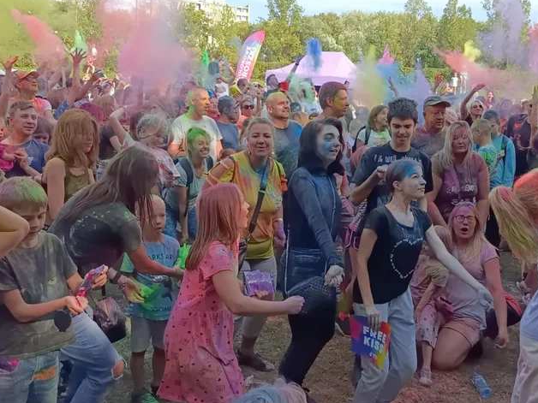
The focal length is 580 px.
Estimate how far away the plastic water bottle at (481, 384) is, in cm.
455.9
